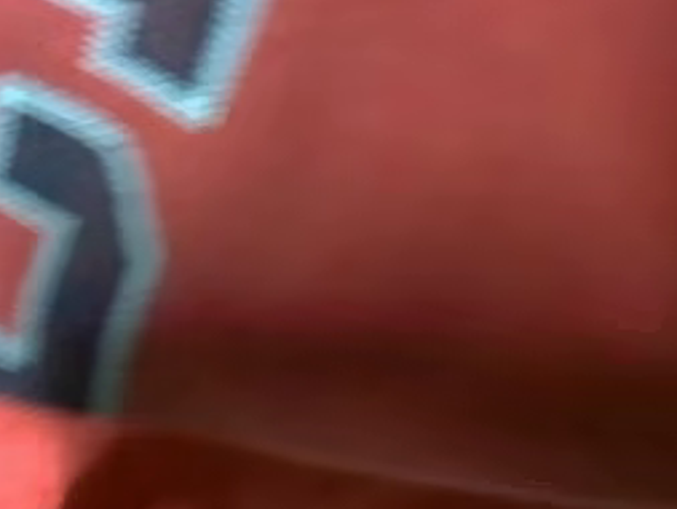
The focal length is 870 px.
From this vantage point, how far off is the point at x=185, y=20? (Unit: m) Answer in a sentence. From the viewpoint of this photo, the point at x=185, y=20 is 0.097 metres away.
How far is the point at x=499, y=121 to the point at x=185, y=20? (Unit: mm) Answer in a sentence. The straight-line distance between the point at x=499, y=121 and the point at x=185, y=20 is 36 millimetres.
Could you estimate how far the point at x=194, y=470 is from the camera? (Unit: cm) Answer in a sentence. The point at x=194, y=470 lies at roughly 11.0 centimetres from the camera.
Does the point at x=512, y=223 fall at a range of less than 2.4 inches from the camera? no
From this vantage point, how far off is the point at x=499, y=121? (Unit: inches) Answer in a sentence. From the viewpoint of this photo, the point at x=499, y=121 is 3.6 inches away.
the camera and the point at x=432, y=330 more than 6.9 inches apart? no
